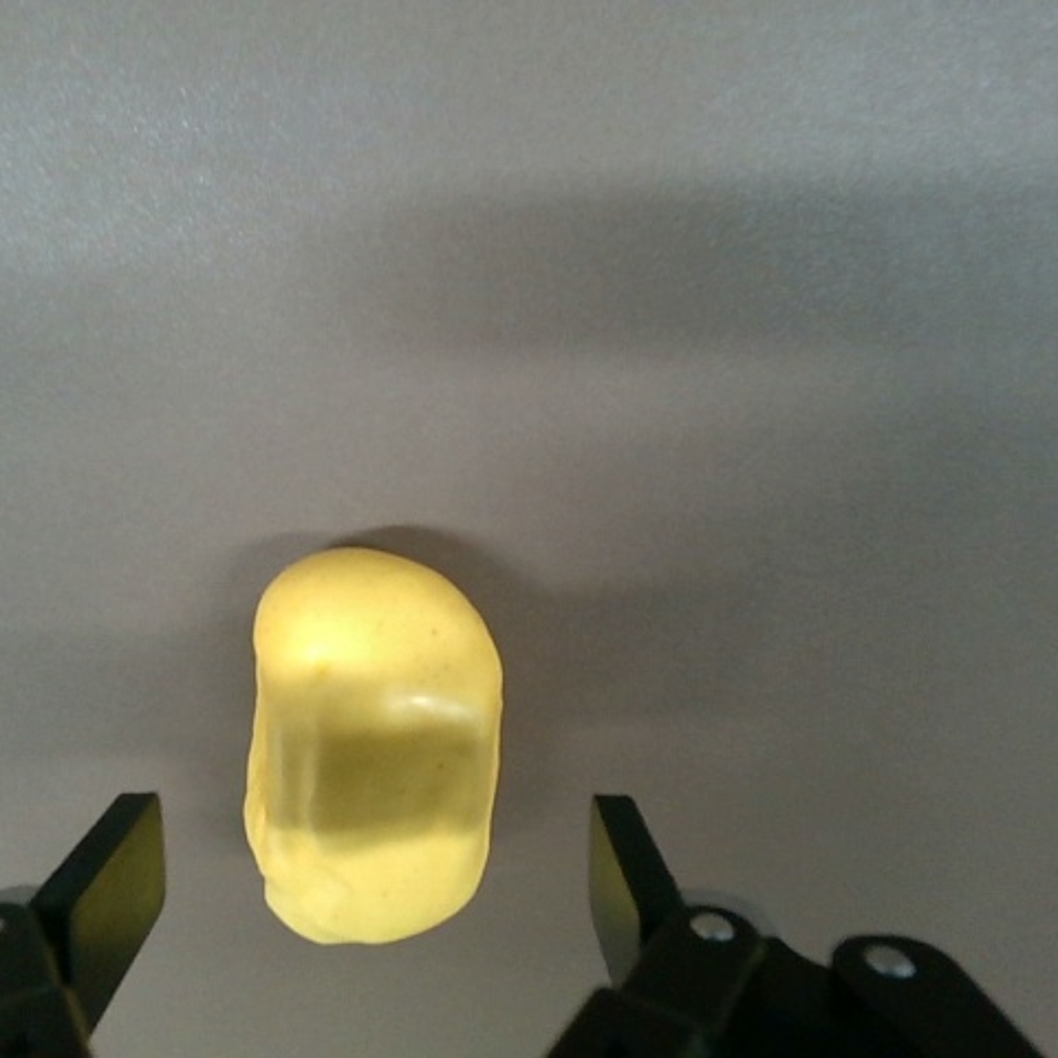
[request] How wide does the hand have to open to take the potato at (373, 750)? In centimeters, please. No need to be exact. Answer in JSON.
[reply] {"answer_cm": 5}
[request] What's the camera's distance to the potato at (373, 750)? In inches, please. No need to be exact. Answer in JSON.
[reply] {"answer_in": 7}
